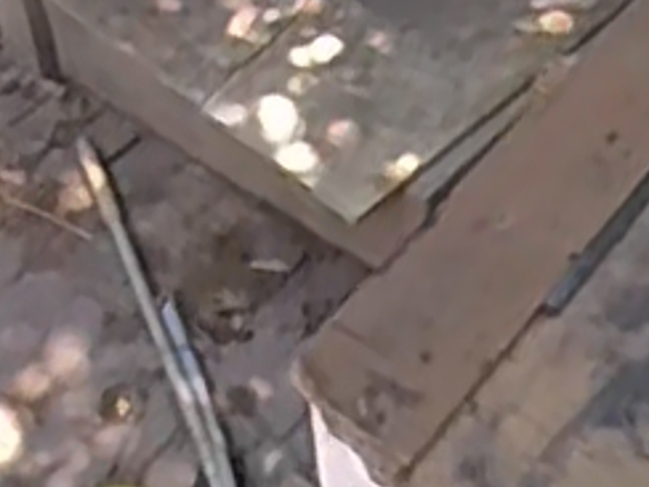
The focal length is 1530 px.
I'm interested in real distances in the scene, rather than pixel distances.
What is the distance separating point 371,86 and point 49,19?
45.7cm

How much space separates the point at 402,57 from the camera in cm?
168.8

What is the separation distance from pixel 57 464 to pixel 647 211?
3.126ft

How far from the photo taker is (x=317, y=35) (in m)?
1.721

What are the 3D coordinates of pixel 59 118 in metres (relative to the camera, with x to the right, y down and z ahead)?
(-0.329, -0.156, 1.915)

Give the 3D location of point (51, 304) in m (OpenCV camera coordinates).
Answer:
(-0.310, 0.069, 1.760)

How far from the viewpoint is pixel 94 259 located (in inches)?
70.30

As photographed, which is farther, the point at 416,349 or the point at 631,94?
the point at 631,94

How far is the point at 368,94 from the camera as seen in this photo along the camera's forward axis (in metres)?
1.656

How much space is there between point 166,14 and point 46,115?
270 mm

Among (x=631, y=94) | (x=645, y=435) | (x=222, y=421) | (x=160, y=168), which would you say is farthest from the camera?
(x=160, y=168)

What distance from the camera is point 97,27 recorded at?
175.9 cm

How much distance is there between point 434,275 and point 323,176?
0.795m

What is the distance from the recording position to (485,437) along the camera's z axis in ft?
2.442

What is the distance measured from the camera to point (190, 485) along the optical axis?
1601mm

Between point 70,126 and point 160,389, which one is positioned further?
point 70,126

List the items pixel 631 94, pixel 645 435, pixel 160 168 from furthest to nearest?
pixel 160 168
pixel 631 94
pixel 645 435

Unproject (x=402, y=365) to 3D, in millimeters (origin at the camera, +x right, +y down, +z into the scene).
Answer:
(39, 61, 766)

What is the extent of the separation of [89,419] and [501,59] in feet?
1.936

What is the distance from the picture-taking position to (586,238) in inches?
32.36

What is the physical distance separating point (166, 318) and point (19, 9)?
1.498 feet

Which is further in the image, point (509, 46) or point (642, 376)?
point (509, 46)

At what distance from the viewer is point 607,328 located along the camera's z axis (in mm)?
785
